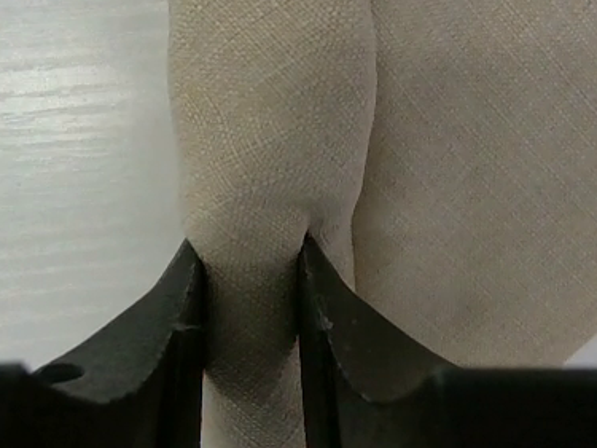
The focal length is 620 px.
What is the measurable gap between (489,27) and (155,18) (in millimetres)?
80

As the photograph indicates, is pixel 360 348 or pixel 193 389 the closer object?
pixel 360 348

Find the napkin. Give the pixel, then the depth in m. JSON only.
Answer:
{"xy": [502, 18], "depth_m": 0.150}

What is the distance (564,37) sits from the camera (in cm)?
15.3

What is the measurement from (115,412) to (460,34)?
0.126 meters

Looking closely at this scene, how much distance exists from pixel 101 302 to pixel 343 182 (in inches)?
2.85

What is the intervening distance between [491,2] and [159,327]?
0.110 metres

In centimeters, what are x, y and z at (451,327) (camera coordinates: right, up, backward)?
(4.2, -2.8, -17.9)

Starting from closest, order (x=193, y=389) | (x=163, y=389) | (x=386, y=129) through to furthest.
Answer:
1. (x=163, y=389)
2. (x=193, y=389)
3. (x=386, y=129)

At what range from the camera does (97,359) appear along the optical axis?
8.4 centimetres

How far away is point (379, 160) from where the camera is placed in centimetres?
15.8

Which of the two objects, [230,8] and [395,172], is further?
[395,172]

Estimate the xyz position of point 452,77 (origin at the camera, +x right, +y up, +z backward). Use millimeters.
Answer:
(38, 36, -153)

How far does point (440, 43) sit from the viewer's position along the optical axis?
15.0cm

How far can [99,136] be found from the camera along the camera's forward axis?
143 mm

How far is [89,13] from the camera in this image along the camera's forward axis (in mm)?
131

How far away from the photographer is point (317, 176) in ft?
0.420

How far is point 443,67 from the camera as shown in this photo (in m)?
0.152
